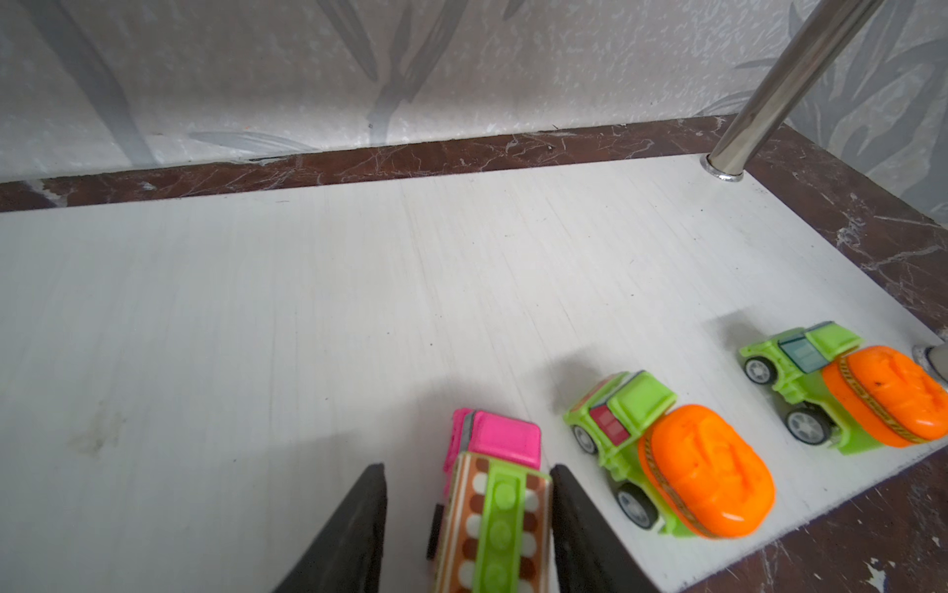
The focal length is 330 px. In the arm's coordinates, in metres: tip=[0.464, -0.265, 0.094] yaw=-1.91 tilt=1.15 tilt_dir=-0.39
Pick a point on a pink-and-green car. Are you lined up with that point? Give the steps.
Pink-and-green car: at (505, 441)
Going straight down, the gripper lands at: (469, 487)
Offset right in the image ≈ 0.009 m
Offset up in the image ≈ 0.008 m
Image right, in the arm's axes = (cos(yaw), sin(yaw)) = (cos(-1.91), sin(-1.91)) = (-0.333, -0.943)
Image up, in the arm's axes = (-sin(yaw), cos(yaw)) = (0.943, -0.333)
Move = offset right * image right + offset up * image up = 0.009 * (-0.333, -0.943) + 0.008 * (0.943, -0.333) = (0.005, -0.011) m
Target = tip + move = (0.464, -0.265) + (0.005, -0.011) = (0.469, -0.276) m
Distance to move = sqrt(0.005^2 + (-0.011)^2) = 0.012 m
Lined up (within 0.02 m)? 0.012 < 0.02, so yes
